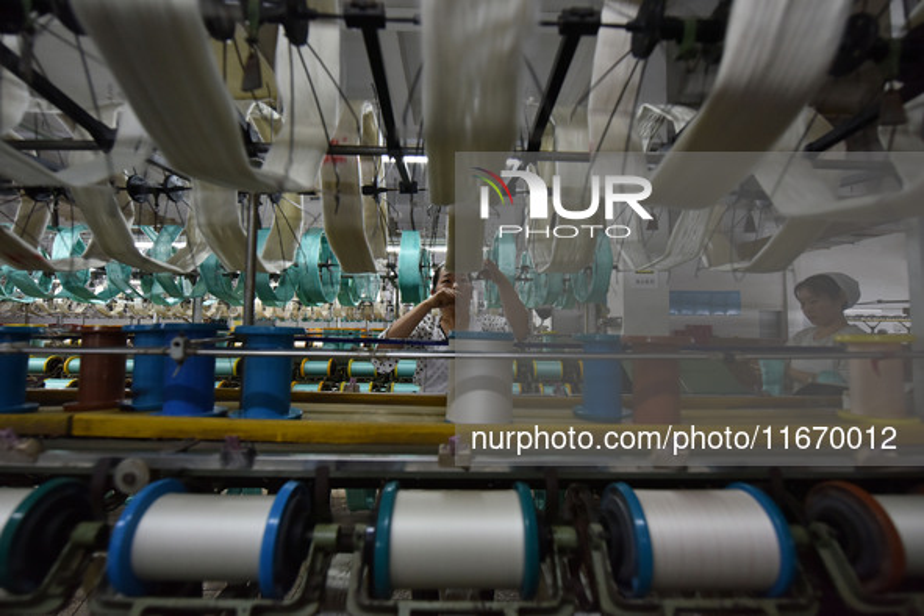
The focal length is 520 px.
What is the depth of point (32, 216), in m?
2.178
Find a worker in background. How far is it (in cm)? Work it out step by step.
Pixel: (452, 319)
Edges: (376, 369), (512, 285)
Apparent size = sqrt((512 - 376)**2 + (369 - 285)**2) = 160 px
Physical size ~ 65.0 cm
Depth = focal length * physical size / apparent size = 520 * 65.0 / 160 = 211.2 cm
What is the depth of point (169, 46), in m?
0.974
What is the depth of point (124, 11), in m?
0.952
